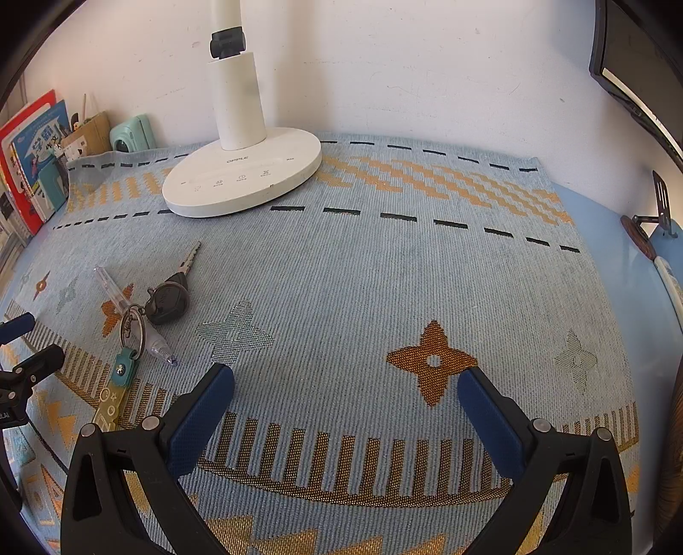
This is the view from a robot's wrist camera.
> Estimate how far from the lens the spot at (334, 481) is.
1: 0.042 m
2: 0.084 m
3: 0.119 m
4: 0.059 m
2
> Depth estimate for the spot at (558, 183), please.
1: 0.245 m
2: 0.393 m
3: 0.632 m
1
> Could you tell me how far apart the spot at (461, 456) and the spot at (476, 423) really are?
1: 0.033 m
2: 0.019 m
2
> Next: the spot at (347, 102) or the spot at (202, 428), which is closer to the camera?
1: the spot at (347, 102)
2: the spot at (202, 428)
2
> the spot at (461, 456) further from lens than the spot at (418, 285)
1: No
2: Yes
1
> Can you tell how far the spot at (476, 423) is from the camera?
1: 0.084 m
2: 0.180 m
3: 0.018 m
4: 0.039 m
1
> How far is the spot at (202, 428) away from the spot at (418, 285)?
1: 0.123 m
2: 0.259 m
1
